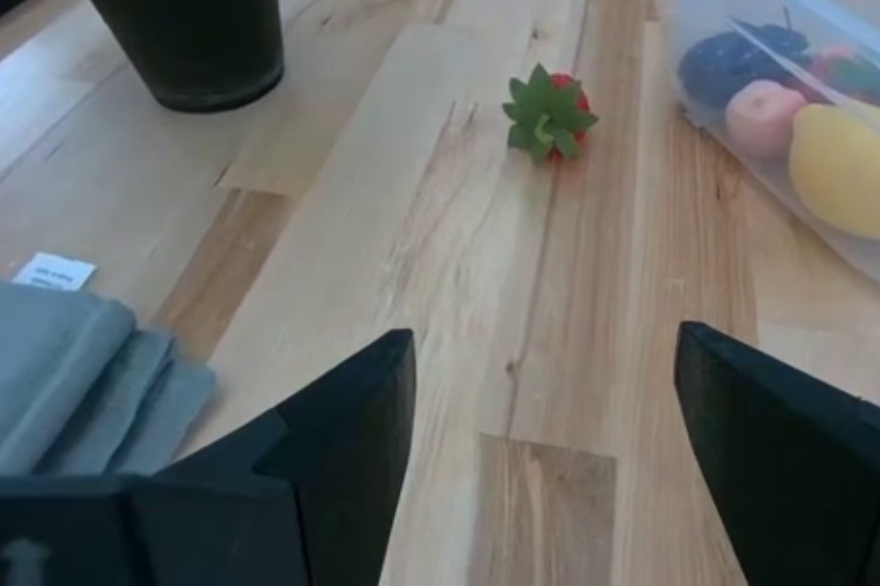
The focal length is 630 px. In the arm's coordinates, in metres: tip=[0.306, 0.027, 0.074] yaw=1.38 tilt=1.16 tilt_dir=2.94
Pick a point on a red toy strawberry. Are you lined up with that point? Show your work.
Red toy strawberry: pixel (548, 109)
Where the gripper would land, going straight down: (514, 539)
Offset right in the picture: about 0.017 m
Offset up in the picture: about 0.156 m
Picture right, in the arm's axes = (cos(yaw), sin(yaw)) = (cos(1.38), sin(1.38)) = (0.190, 0.982)
Picture up, in the arm's axes = (-sin(yaw), cos(yaw)) = (-0.982, 0.190)
Move = offset right * picture right + offset up * picture up = 0.017 * (0.190, 0.982) + 0.156 * (-0.982, 0.190) = (-0.150, 0.046) m
Goal = tip + move = (0.306, 0.027) + (-0.150, 0.046) = (0.156, 0.073) m
Length of the move = sqrt((-0.150)^2 + 0.046^2) = 0.157 m
Lined up (within 0.02 m)? 0.157 >= 0.02, so no
